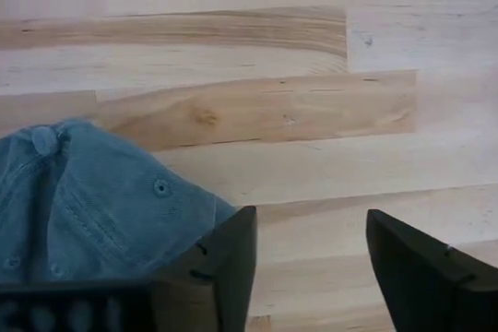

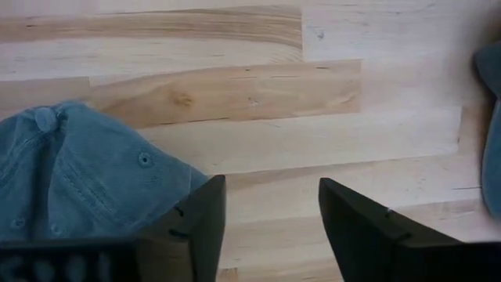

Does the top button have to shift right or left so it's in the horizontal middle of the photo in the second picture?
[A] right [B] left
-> A
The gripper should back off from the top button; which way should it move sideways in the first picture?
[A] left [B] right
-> B
